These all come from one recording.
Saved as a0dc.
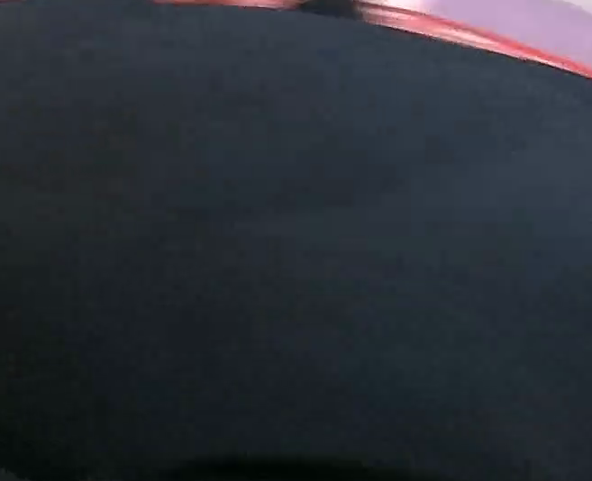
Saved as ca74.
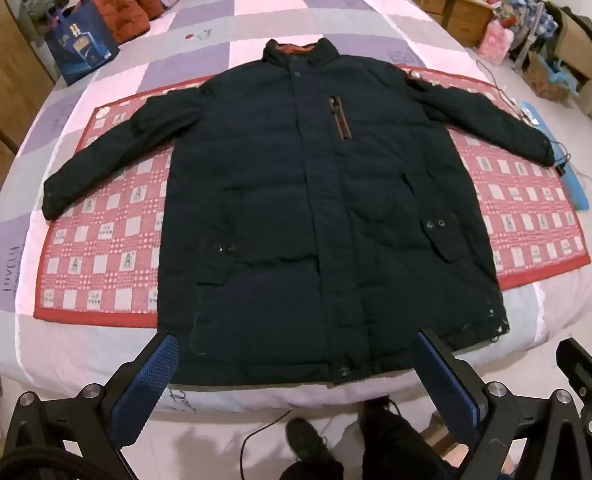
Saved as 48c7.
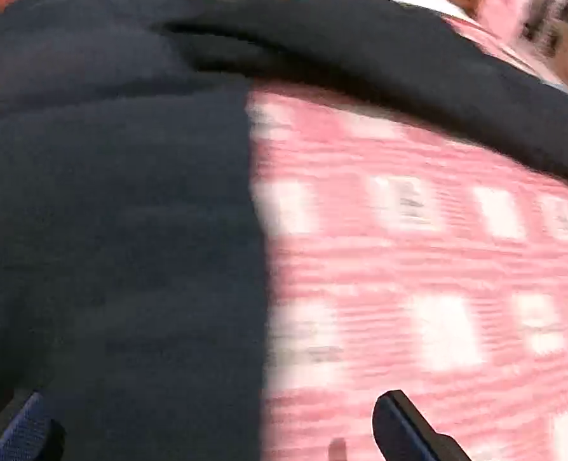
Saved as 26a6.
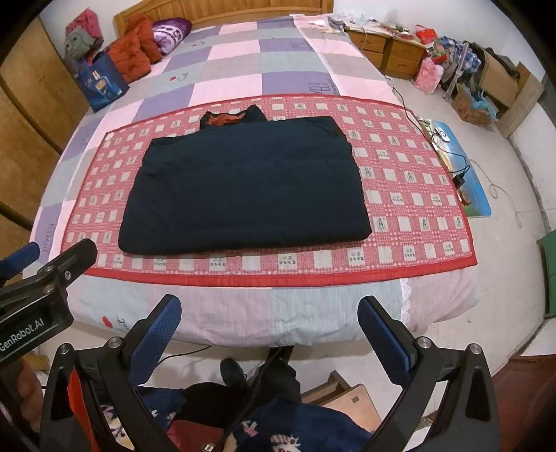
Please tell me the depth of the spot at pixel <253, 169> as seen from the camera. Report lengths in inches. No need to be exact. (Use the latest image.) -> Looking through the camera, the spot at pixel <253, 169> is about 20 in away.
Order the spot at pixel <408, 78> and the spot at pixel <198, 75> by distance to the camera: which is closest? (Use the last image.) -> Of the spot at pixel <198, 75> and the spot at pixel <408, 78>, the one nearer the lens is the spot at pixel <198, 75>.
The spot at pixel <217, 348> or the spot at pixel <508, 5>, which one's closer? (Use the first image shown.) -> Of the spot at pixel <508, 5> and the spot at pixel <217, 348>, nearest the camera position is the spot at pixel <217, 348>.
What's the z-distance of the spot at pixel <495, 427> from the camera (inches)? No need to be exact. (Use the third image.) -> Looking through the camera, the spot at pixel <495, 427> is about 5 in away.
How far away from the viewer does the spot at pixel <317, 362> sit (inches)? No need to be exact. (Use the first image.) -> The camera is separated from the spot at pixel <317, 362> by 5 in.
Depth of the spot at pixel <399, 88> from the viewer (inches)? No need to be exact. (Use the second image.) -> The distance from the camera to the spot at pixel <399, 88> comes out to 17 in.
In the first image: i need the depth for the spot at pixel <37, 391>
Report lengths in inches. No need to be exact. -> The depth of the spot at pixel <37, 391> is 5 in.
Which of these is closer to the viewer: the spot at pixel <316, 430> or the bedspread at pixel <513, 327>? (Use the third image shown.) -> Looking at the spot at pixel <316, 430> and the bedspread at pixel <513, 327>, what sits nearer the lens is the spot at pixel <316, 430>.
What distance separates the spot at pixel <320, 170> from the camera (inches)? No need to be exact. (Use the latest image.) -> The range from the camera to the spot at pixel <320, 170> is 20 in.
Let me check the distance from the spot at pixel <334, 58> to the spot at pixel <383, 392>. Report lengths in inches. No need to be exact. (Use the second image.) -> The real-world distance between the spot at pixel <334, 58> and the spot at pixel <383, 392> is approximately 28 in.
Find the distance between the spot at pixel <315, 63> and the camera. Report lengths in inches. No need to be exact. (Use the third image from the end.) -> The estimated depth of the spot at pixel <315, 63> from the camera is 17 in.
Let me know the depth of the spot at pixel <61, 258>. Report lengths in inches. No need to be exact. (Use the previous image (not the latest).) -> The distance between the lens and the spot at pixel <61, 258> is 5 in.
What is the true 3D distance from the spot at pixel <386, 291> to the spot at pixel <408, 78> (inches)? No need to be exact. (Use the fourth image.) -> The direct distance between the spot at pixel <386, 291> and the spot at pixel <408, 78> works out to 92 in.
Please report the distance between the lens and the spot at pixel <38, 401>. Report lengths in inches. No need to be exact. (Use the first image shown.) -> From the lens, the spot at pixel <38, 401> is about 5 in away.
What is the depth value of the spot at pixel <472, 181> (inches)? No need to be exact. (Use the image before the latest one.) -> The spot at pixel <472, 181> has a depth from the camera of 9 in.
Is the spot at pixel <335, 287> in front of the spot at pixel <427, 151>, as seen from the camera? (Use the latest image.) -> Yes
